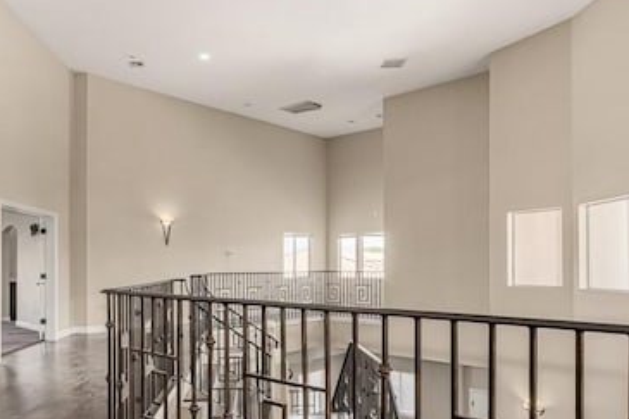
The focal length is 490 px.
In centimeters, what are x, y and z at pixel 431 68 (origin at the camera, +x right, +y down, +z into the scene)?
(179, -220, 858)

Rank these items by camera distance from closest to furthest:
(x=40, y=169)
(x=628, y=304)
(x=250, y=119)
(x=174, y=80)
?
(x=628, y=304), (x=40, y=169), (x=174, y=80), (x=250, y=119)

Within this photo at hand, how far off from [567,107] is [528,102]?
613 mm

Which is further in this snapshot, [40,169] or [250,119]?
[250,119]

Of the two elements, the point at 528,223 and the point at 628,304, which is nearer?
the point at 628,304

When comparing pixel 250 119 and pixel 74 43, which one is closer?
pixel 74 43

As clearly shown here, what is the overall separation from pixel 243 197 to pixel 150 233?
2841 mm

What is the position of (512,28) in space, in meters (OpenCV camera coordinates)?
(2.49, -2.29, 7.20)

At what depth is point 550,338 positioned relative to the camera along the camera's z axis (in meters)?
6.72

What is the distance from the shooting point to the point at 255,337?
7617 mm

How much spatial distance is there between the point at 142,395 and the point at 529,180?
611 centimetres

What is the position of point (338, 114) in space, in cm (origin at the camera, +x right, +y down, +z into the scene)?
(44, -205, 1151)

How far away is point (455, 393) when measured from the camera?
5.41 feet

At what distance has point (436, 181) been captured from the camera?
30.6 ft

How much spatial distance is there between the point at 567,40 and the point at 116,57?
6219 millimetres

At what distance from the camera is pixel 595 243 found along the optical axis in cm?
649

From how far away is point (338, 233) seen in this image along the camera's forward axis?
13.6 metres

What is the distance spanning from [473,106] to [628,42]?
10.2ft

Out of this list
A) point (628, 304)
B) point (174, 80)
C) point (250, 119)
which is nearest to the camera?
point (628, 304)

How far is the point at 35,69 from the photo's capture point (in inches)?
266

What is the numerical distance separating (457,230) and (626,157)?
3.33 meters

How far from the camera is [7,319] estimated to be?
31.2 feet

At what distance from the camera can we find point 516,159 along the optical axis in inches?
294
